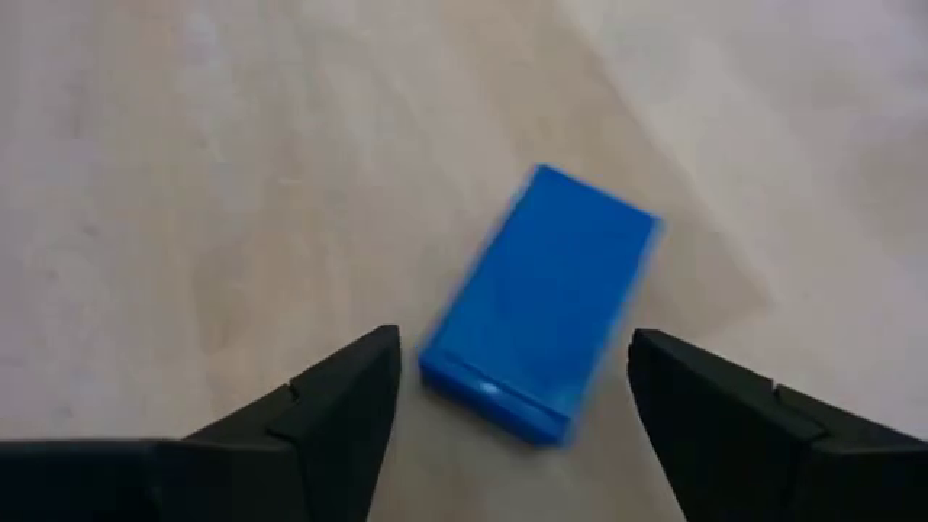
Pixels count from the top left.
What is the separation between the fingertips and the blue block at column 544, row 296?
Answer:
14 mm
